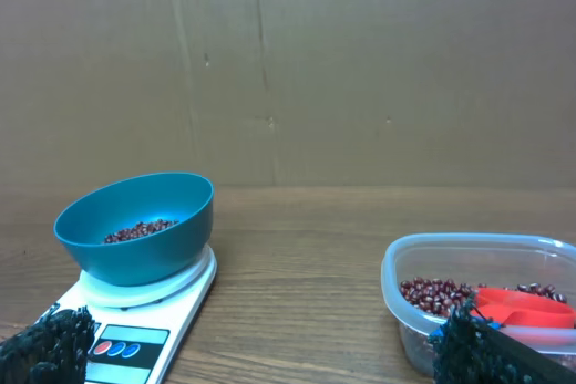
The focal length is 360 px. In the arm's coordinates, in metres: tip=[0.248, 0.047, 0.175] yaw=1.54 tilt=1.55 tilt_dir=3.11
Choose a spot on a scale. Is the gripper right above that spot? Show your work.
Scale: at (143, 314)
Spot straight below the gripper: below the picture
Offset right in the picture ≈ -0.139 m
Offset up in the picture ≈ 0.190 m
Picture right, in the arm's axes = (cos(yaw), sin(yaw)) = (cos(1.54), sin(1.54)) = (0.031, 1.000)
Picture up, in the arm's axes = (-sin(yaw), cos(yaw)) = (-1.000, 0.031)
Move = offset right · picture right + offset up · picture up = -0.139 · (0.031, 1.000) + 0.190 · (-1.000, 0.031) = (-0.194, -0.133) m
New position = tip + move = (0.248, 0.047) + (-0.194, -0.133) = (0.054, -0.086) m
Distance to move = √((-0.194)² + (-0.133)²) = 0.235 m
Lined up (within 0.02 m)? 0.235 ≥ 0.02, so no
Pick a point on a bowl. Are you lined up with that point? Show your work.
Bowl: at (145, 198)
Spot straight below the gripper: below the picture
Offset right in the picture ≈ -0.174 m
Offset up in the picture ≈ 0.344 m
Picture right, in the arm's axes = (cos(yaw), sin(yaw)) = (cos(1.54), sin(1.54)) = (0.031, 1.000)
Picture up, in the arm's axes = (-sin(yaw), cos(yaw)) = (-1.000, 0.031)
Move = offset right · picture right + offset up · picture up = -0.174 · (0.031, 1.000) + 0.344 · (-1.000, 0.031) = (-0.349, -0.163) m
New position = tip + move = (0.248, 0.047) + (-0.349, -0.163) = (-0.101, -0.116) m
Distance to move = √((-0.349)² + (-0.163)²) = 0.385 m
Lined up (within 0.02 m)? 0.385 ≥ 0.02, so no
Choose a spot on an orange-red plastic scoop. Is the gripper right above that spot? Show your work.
Orange-red plastic scoop: at (514, 308)
Spot straight below the gripper: below the picture
Offset right in the picture ≈ 0.157 m
Offset up in the picture ≈ 0.120 m
Picture right, in the arm's axes = (cos(yaw), sin(yaw)) = (cos(1.54), sin(1.54)) = (0.031, 1.000)
Picture up, in the arm's axes = (-sin(yaw), cos(yaw)) = (-1.000, 0.031)
Move = offset right · picture right + offset up · picture up = 0.157 · (0.031, 1.000) + 0.120 · (-1.000, 0.031) = (-0.115, 0.161) m
New position = tip + move = (0.248, 0.047) + (-0.115, 0.161) = (0.133, 0.208) m
Distance to move = √((-0.115)² + 0.161²) = 0.198 m
Lined up (within 0.02 m)? 0.198 ≥ 0.02, so no
